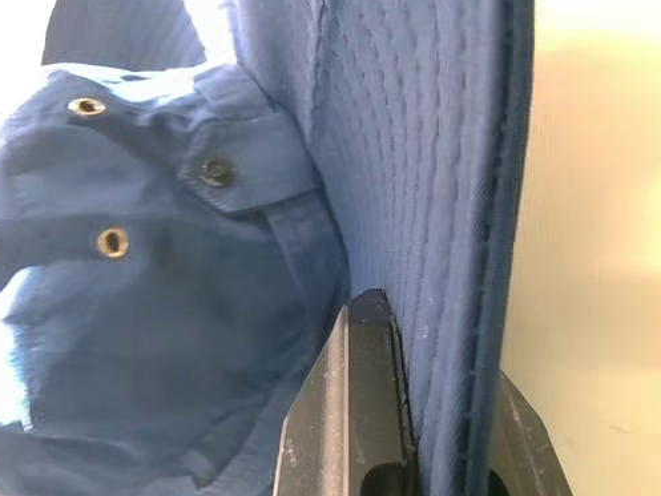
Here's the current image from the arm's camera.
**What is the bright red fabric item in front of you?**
It's blue, not red: a hat.

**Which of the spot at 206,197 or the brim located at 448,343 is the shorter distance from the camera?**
The brim located at 448,343.

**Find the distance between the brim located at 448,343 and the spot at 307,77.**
About 8.0 cm.

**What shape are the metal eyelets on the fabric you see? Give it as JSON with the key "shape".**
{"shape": "round"}

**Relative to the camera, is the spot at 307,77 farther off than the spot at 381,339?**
Yes.

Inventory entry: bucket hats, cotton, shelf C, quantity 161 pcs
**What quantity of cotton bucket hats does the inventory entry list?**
The entry lists 161 pcs.

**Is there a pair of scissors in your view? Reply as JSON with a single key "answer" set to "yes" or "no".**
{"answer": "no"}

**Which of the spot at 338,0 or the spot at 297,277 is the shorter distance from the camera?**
The spot at 338,0.

